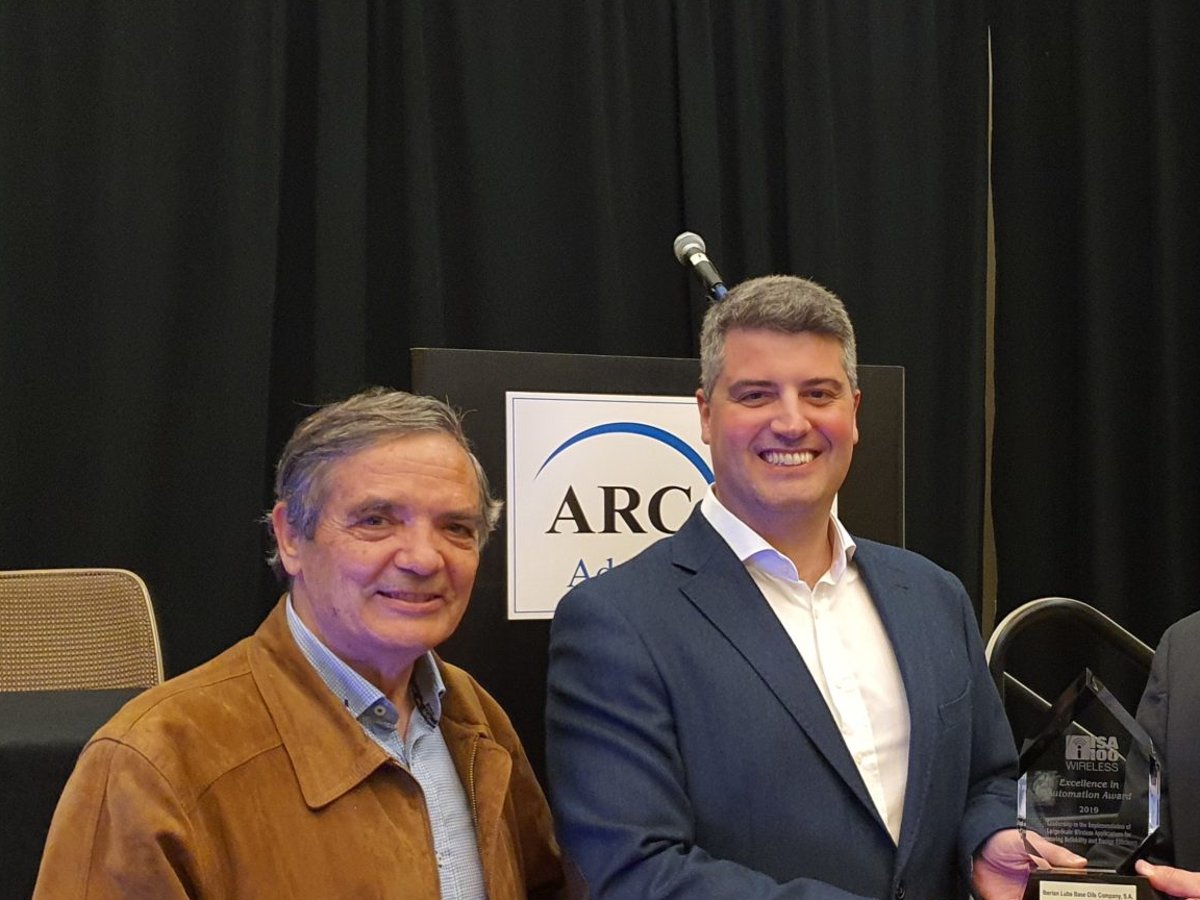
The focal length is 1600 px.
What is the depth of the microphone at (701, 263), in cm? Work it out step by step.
Edges: (681, 232), (716, 301)
Real size across the line of sight ≈ 12.0 cm
Apparent size = √((716 - 681)² + (301 - 232)²) = 77 px
Depth = focal length · real size / apparent size = 1600 · 12.0 / 77 = 249.4 cm
